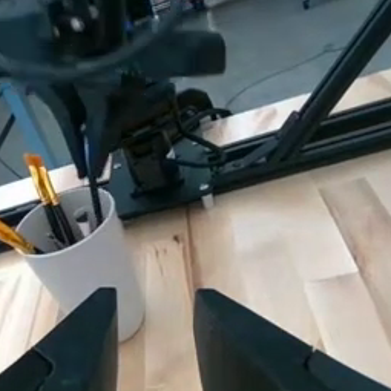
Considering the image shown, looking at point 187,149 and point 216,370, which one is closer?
point 216,370

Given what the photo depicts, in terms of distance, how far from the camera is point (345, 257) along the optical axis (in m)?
0.45

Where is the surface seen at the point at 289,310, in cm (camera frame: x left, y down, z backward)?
(-7.4, 9.3, -41.1)

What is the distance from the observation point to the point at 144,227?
21.99 inches

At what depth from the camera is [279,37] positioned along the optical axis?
3.36 m

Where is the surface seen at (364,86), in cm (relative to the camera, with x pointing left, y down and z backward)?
(-21.1, -13.8, -68.8)

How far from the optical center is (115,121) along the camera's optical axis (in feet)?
1.19

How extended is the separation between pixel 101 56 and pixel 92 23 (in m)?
0.02

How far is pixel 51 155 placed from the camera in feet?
7.71

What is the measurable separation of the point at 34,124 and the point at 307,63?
5.111 ft

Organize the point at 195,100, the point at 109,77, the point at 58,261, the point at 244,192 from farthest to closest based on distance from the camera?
the point at 195,100 > the point at 244,192 > the point at 58,261 > the point at 109,77

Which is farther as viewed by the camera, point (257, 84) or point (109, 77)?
point (257, 84)

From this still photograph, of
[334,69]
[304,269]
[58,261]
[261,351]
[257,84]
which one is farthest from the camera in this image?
[257,84]

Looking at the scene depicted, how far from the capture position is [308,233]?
0.48 metres

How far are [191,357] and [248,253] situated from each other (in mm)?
125

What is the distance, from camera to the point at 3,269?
1.851 ft

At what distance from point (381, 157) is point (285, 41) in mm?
2895

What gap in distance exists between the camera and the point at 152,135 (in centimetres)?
54.0

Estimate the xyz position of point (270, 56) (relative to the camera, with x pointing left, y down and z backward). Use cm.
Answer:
(-43.5, -83.8, -316.8)

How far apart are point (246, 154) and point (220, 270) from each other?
182 mm

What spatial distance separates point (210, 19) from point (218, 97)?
1487 millimetres

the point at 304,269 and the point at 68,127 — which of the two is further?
the point at 304,269

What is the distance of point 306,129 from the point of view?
54.3cm
